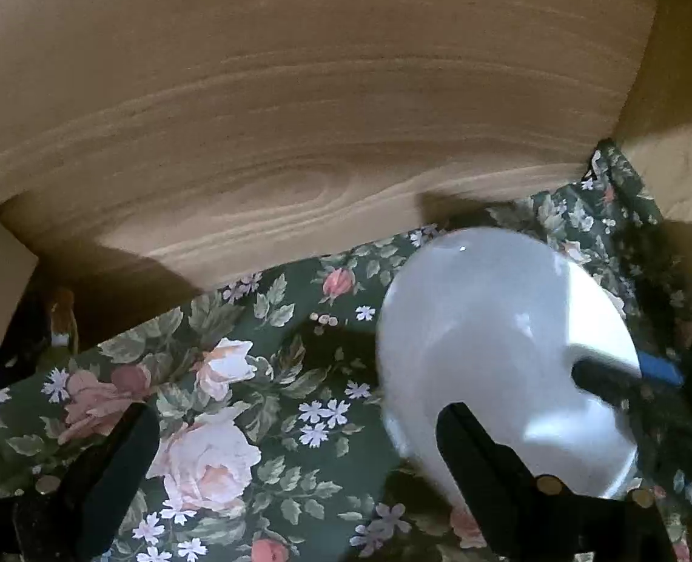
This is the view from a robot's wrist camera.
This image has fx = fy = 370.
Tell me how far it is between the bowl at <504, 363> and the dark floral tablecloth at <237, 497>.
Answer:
5.8 in.
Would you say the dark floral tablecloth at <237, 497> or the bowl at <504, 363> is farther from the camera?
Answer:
The bowl.
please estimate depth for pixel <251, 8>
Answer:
4.4 in.
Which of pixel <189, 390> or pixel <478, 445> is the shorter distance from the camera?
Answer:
Pixel <478, 445>.
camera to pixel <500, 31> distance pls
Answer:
6.1 in.
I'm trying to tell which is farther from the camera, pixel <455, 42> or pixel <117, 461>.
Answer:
Pixel <455, 42>.
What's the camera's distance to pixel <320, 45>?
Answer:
5.4 in.
